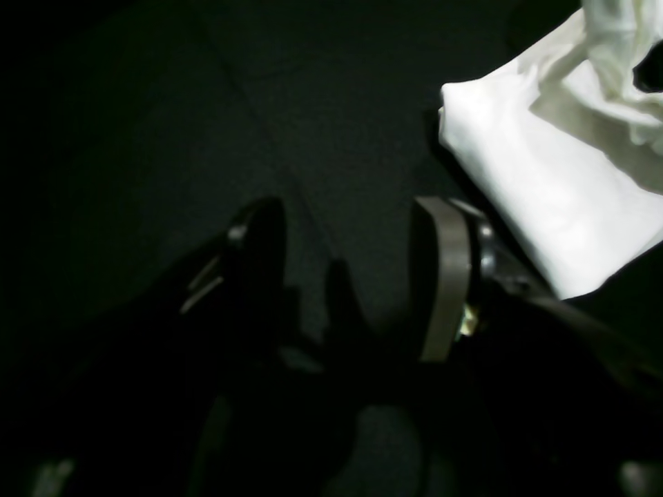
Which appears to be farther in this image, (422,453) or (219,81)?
(219,81)

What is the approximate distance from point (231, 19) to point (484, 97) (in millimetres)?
248

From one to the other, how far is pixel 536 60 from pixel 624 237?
0.145m

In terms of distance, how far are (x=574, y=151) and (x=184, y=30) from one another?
359 millimetres

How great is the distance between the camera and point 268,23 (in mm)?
352

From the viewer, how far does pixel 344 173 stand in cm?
29.9

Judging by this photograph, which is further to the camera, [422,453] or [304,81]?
[304,81]

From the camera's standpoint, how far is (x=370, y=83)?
0.316 metres

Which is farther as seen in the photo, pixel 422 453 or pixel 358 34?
pixel 358 34

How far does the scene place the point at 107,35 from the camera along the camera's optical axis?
381 mm

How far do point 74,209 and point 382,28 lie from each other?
0.310m

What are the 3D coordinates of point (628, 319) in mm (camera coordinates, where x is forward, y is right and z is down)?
(235, 198, 47)

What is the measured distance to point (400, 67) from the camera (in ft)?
1.036

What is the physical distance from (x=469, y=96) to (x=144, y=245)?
27.8 centimetres

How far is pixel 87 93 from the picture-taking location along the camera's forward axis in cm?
36.6

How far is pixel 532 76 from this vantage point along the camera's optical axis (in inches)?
10.67

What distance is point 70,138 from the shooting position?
35.5 centimetres

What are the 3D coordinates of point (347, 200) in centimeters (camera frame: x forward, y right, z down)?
(29.3, 1.3, -3.7)

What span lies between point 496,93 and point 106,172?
32.8cm

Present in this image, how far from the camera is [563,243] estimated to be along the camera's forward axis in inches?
9.40

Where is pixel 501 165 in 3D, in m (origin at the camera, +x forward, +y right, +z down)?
(0.255, 0.119, -0.058)
